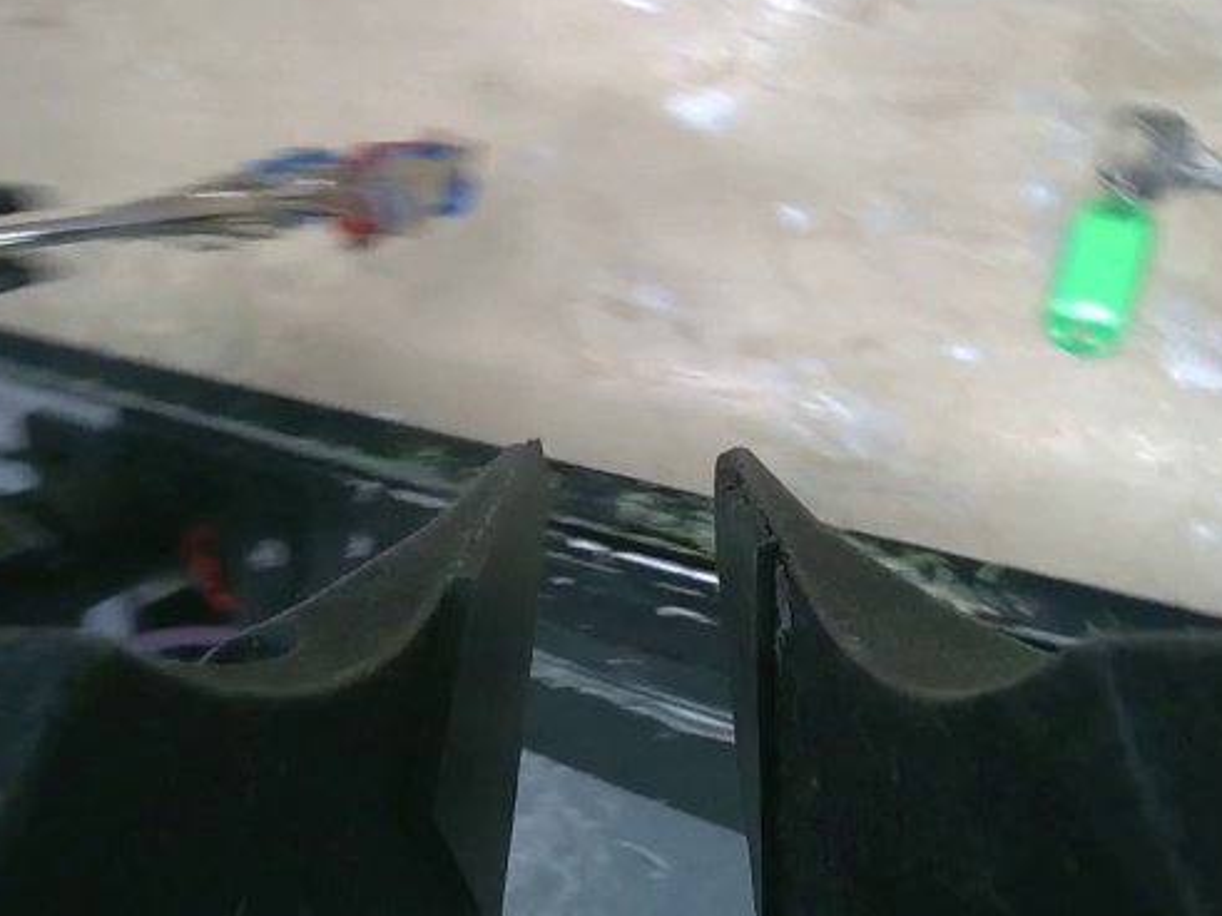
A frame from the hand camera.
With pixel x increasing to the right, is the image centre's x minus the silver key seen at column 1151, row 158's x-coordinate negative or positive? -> Negative.
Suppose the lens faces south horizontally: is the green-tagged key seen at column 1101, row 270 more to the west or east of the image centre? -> West.
